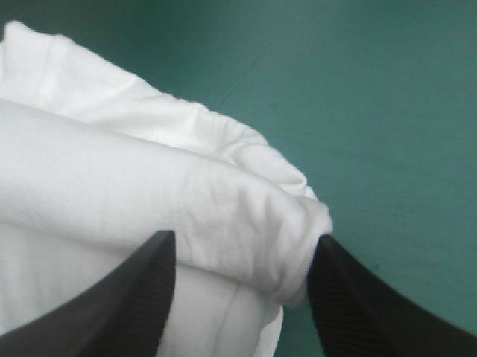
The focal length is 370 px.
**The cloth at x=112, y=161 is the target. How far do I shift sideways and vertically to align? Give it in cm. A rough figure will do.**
4 to the left / 3 up

